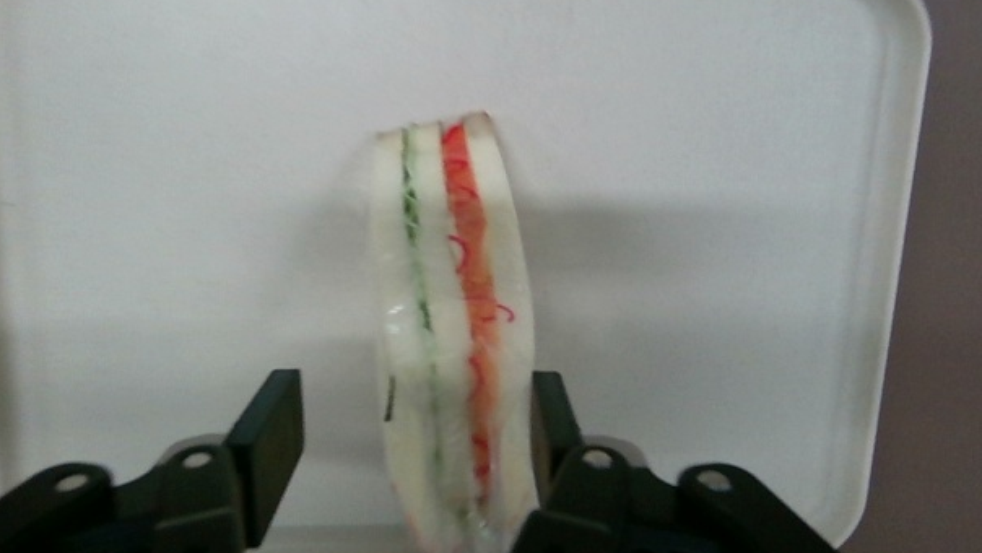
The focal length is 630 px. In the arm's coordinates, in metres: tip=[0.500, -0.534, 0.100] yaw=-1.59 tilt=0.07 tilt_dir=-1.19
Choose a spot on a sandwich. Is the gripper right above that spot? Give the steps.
Sandwich: pixel (443, 334)
Spot straight below the gripper: (419, 350)
Gap right in the image: about 0.007 m
Gap up in the image: about 0.004 m
Image right, in the arm's axes = (cos(yaw), sin(yaw)) = (cos(-1.59), sin(-1.59)) = (-0.019, -1.000)
Image up, in the arm's axes = (-sin(yaw), cos(yaw)) = (1.000, -0.019)
Move = gap right * image right + gap up * image up = 0.007 * (-0.019, -1.000) + 0.004 * (1.000, -0.019) = (0.004, -0.007) m
New position = tip + move = (0.500, -0.534) + (0.004, -0.007) = (0.504, -0.541) m
Distance to move = sqrt(0.004^2 + (-0.007)^2) = 0.008 m
Lined up (within 0.02 m)? 0.008 < 0.02, so yes
